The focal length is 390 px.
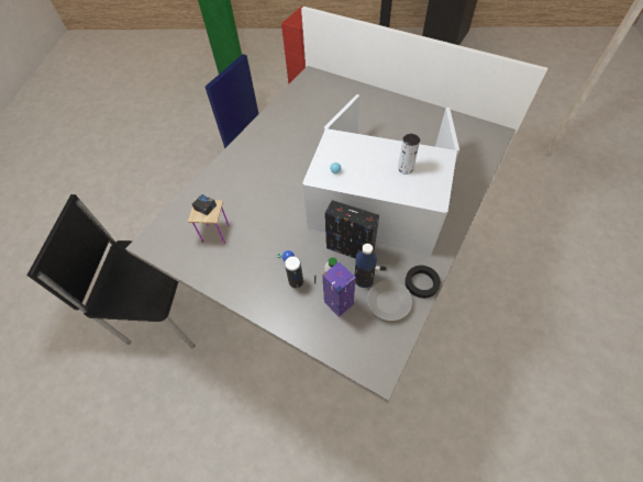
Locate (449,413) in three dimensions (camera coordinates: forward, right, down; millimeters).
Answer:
(1971, 645, 874)

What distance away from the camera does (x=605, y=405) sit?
1.968m

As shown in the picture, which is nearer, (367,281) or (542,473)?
(367,281)

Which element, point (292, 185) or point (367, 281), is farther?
point (292, 185)

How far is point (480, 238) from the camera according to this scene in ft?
8.353

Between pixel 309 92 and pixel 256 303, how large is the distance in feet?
3.810

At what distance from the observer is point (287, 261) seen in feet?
4.127

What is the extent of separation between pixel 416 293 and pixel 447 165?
444 millimetres

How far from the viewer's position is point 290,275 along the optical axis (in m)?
1.272

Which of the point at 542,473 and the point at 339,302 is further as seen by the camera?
the point at 542,473

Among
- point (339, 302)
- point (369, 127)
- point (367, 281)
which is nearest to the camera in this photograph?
point (339, 302)

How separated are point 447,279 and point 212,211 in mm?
1580

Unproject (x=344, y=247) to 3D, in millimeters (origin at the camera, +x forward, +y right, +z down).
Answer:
(1380, 82, 24)

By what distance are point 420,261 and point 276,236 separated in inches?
21.25

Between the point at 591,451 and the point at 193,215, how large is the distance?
2.108m

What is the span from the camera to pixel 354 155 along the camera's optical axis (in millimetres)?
1352

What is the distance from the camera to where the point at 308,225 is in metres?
1.478

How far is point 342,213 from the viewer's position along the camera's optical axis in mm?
1255

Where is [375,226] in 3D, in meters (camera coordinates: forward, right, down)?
(1.244, 0.172, -0.046)

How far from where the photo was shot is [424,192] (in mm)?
1248

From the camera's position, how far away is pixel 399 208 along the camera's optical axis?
1.245 m

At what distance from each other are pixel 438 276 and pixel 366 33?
1.171 metres

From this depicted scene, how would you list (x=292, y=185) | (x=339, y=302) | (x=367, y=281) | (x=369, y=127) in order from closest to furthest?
(x=339, y=302) < (x=367, y=281) < (x=292, y=185) < (x=369, y=127)
